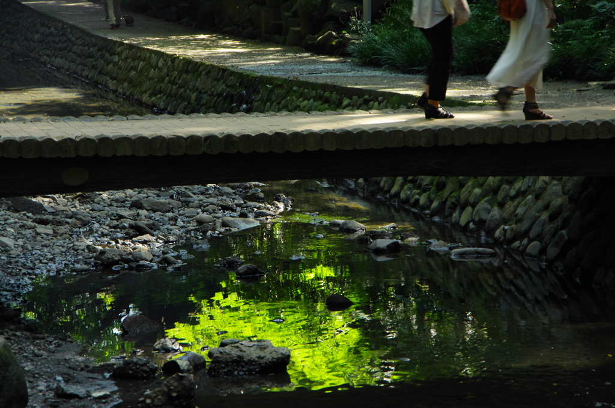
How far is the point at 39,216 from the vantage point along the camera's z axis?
15.7 m

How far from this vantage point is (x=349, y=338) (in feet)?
34.4

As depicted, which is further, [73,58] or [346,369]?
[73,58]

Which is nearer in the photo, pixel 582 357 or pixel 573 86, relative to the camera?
pixel 582 357

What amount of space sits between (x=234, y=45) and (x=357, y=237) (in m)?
24.4

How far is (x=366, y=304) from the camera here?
11.9 meters

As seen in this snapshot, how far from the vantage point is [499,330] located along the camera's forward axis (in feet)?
35.6

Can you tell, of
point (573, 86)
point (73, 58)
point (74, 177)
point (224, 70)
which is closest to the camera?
point (74, 177)

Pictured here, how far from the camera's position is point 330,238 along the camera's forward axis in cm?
1563

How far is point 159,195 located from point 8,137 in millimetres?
9754

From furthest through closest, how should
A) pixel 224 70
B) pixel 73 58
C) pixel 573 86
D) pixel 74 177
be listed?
pixel 73 58 → pixel 224 70 → pixel 573 86 → pixel 74 177

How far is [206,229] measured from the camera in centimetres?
1625

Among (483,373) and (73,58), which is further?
(73,58)

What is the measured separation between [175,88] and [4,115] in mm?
4033

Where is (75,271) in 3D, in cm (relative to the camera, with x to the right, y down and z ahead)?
(-205, 60, 1327)

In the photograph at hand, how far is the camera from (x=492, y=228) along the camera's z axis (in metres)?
15.3

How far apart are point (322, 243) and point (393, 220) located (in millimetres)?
1968

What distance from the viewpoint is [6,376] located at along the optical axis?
309 inches

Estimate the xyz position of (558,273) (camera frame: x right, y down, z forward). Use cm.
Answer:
(221, 61, 1314)

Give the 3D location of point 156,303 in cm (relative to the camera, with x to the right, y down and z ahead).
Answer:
(-120, 80, 1192)

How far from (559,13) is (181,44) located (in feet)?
54.8

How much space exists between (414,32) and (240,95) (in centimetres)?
342

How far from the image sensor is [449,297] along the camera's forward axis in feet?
40.4
